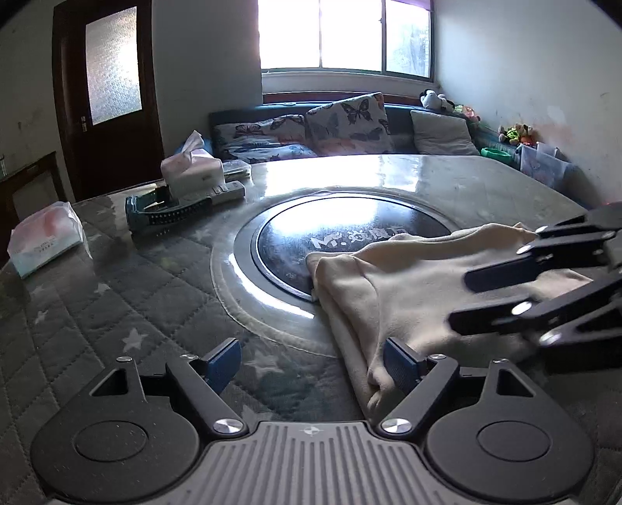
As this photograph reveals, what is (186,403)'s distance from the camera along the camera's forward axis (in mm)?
71

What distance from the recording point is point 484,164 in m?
0.622

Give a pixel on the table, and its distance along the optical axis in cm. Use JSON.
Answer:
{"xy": [117, 311], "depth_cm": 21.3}

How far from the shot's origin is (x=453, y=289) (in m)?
0.203

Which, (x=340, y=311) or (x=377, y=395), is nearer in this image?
(x=377, y=395)

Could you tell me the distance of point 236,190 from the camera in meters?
0.389

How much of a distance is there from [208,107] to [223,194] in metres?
1.816

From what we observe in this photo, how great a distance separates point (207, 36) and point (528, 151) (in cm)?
248.4

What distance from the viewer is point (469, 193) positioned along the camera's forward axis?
0.429 metres

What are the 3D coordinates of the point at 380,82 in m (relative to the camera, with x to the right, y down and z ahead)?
(0.684, -1.962, 2.437)

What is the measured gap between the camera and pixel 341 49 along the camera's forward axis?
2.268m

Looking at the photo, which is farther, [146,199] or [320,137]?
[320,137]

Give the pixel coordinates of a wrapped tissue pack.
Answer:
[43,241]

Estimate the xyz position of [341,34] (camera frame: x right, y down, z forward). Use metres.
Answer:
(0.281, -2.421, 2.165)

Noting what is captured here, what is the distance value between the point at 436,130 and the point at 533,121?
0.923 meters

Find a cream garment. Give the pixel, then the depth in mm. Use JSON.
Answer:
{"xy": [408, 288], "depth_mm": 209}

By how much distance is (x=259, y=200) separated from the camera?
0.396m

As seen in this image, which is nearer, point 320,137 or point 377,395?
point 377,395

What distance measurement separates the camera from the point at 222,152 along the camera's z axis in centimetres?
163.4

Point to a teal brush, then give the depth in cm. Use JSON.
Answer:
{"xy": [167, 210], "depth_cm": 33.3}

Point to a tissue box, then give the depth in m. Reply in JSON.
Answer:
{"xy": [193, 167], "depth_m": 0.384}

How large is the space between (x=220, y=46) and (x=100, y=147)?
48.94 inches

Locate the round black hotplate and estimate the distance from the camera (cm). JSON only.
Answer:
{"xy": [334, 241], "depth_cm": 30.6}
